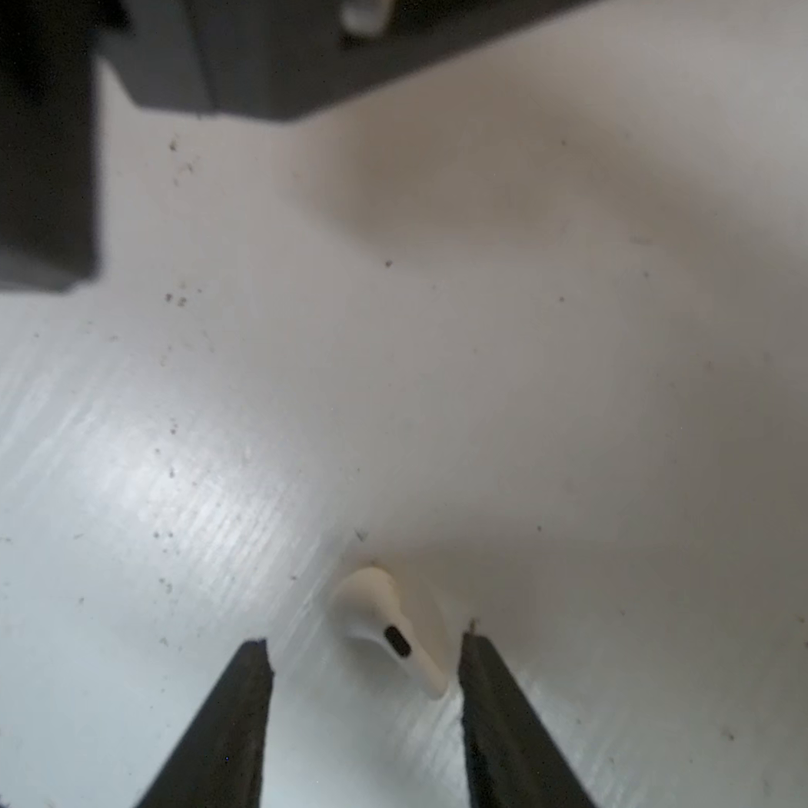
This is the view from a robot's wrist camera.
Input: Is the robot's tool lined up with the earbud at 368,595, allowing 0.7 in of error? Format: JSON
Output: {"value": true}
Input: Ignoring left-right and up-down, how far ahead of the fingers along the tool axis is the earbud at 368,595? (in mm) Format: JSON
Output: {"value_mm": 23}
